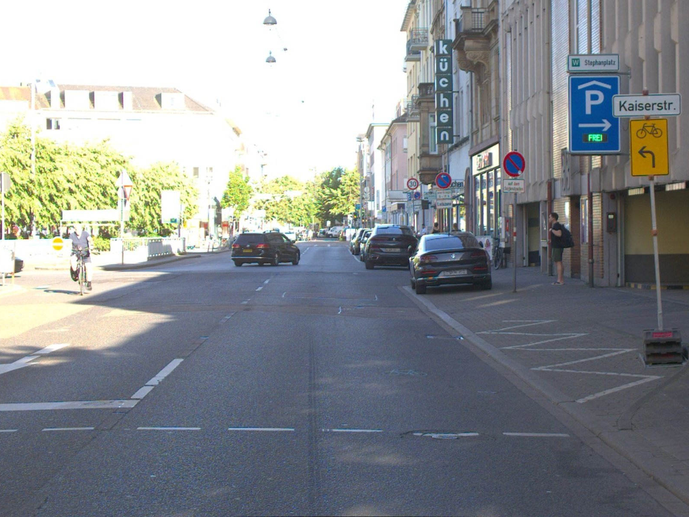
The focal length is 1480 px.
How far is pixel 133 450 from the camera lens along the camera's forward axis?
33.5ft

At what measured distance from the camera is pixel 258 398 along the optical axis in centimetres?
1331

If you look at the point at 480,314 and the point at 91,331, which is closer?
the point at 91,331

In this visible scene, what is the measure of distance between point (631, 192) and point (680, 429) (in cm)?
2252

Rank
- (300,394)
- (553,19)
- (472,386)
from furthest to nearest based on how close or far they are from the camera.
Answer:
(553,19) → (472,386) → (300,394)

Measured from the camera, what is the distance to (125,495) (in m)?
8.54

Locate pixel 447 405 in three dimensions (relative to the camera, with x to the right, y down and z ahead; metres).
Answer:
(0.92, 1.31, 13.24)

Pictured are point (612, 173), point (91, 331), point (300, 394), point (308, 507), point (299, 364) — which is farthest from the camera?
point (612, 173)

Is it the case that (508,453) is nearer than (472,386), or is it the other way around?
(508,453)

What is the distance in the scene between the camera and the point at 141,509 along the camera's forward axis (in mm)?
8161

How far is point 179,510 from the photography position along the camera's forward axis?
818 cm

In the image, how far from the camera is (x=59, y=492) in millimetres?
8662

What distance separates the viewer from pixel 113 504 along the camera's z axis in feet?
27.3

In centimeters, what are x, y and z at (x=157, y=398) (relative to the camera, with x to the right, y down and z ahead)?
(-169, 126, 1331)

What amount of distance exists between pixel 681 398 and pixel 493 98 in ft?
151

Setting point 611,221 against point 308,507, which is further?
point 611,221

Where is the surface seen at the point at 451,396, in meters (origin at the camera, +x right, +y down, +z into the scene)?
(1.00, 1.29, 13.93)

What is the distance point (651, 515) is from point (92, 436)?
4493 mm

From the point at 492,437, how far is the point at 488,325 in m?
12.8

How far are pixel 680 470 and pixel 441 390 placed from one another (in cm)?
490

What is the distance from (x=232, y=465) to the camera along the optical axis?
31.7 ft

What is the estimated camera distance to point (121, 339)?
810 inches

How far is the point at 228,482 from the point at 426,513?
1.42 m
